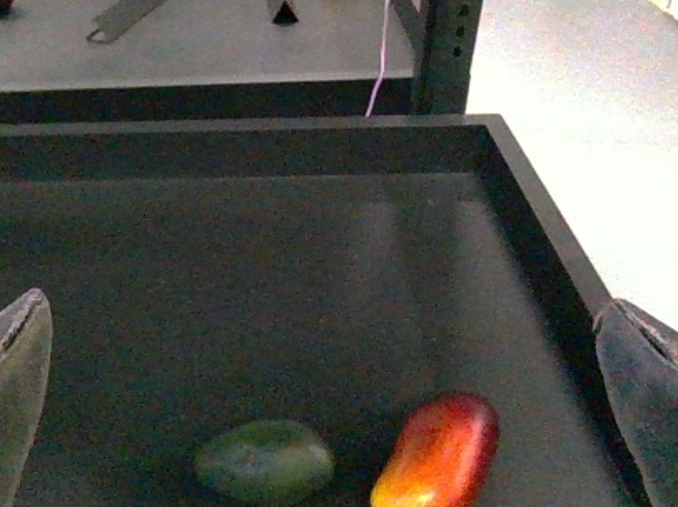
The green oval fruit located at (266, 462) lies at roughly 18.3 inches from the camera.
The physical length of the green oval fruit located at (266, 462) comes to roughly 4.0 inches.
